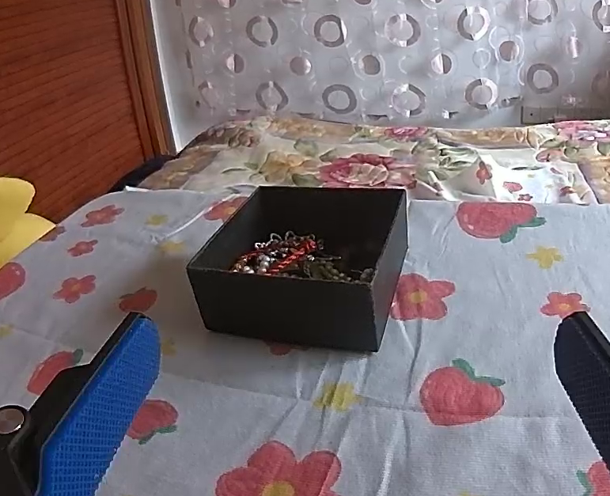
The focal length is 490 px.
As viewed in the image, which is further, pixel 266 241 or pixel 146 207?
pixel 146 207

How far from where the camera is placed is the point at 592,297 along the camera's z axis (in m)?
0.305

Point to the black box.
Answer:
(300, 286)

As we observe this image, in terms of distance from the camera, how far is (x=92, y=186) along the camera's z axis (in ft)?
3.974

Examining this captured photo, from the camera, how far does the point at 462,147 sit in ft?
4.111

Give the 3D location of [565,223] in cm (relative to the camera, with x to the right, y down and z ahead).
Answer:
(23.1, -1.7, 39.1)

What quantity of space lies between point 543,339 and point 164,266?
12.52 inches

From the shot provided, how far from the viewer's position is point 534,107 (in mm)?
1915

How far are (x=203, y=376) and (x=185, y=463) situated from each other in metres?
0.070

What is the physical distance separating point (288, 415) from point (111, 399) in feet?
0.641

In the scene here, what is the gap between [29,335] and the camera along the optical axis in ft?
1.181

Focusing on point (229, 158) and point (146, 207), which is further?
point (229, 158)

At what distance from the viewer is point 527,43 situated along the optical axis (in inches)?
70.09

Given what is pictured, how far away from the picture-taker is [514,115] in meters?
1.969

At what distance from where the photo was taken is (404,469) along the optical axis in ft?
0.746

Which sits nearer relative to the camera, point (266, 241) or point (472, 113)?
point (266, 241)

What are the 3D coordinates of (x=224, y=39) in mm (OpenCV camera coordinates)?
(-400, -967, 2136)

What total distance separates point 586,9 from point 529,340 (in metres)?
1.961
